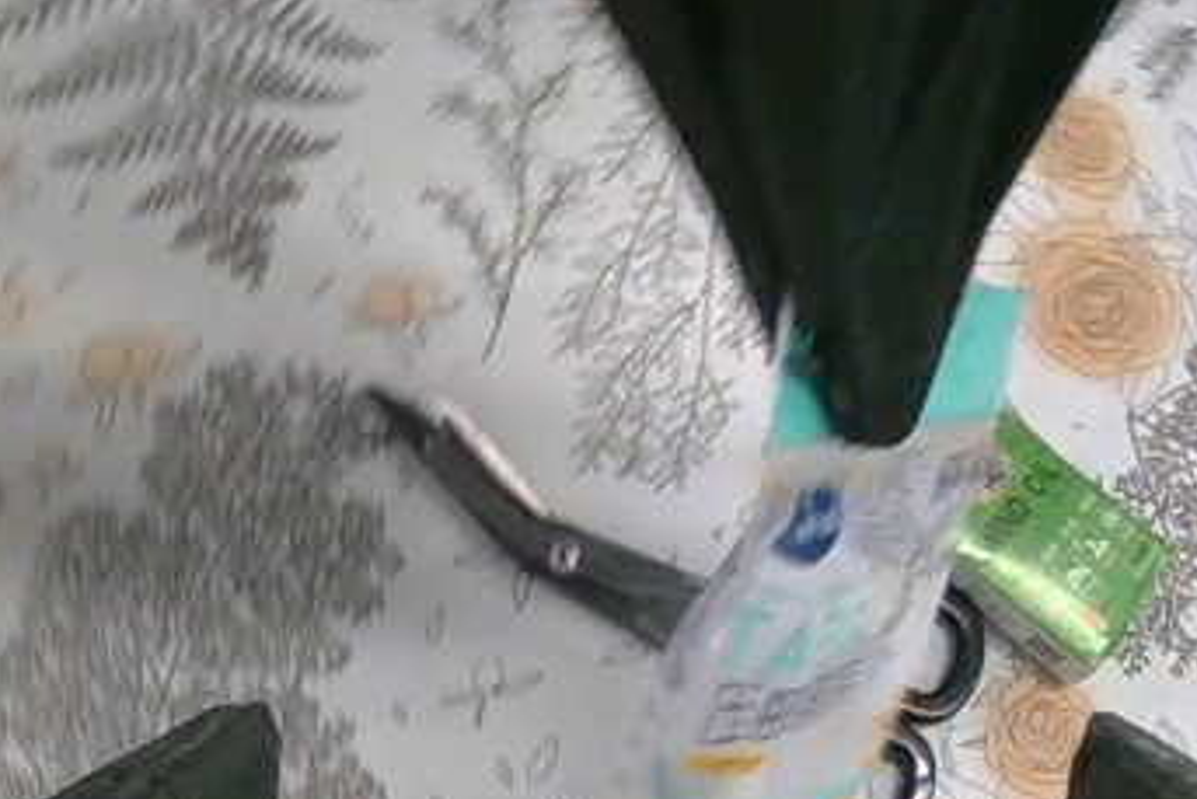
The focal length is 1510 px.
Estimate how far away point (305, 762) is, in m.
0.301
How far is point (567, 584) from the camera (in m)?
0.315
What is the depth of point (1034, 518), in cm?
31.8
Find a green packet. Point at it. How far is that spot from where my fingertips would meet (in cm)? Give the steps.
Where the fingertips would meet: at (662, 749), depth ≈ 14.9 cm
Green packet: at (1062, 563), depth ≈ 31.7 cm
Ahead = object depth − fingertip depth = 31.7 − 14.9 = 16.8 cm
Right of the fingertips ≈ 8.2 cm
Down from the fingertips ≈ -1.8 cm
Straight-line distance = √(ahead² + right² + down²) = √(16.8² + 8.2² + (-1.8)²) = 18.8 cm
